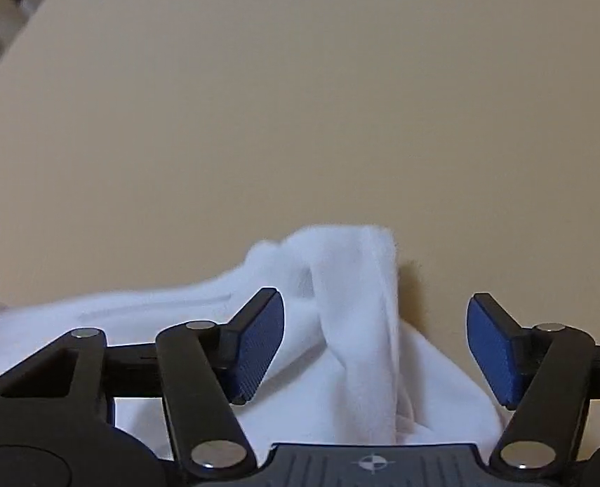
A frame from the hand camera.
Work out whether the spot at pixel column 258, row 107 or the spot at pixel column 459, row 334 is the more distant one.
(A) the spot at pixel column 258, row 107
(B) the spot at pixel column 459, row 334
A

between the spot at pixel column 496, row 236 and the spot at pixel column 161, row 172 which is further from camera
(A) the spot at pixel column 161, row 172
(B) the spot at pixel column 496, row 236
A

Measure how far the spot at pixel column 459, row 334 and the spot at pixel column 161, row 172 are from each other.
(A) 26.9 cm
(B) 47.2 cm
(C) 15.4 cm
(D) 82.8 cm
A

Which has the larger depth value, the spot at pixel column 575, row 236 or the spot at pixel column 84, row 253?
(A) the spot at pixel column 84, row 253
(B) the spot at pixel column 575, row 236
A

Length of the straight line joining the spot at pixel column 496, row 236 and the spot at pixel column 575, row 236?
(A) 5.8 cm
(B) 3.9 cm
B

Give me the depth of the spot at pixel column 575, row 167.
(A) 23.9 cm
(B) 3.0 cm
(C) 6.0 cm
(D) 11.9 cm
A

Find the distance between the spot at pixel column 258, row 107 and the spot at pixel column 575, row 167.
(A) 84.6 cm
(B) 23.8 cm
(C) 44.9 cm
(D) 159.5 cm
B

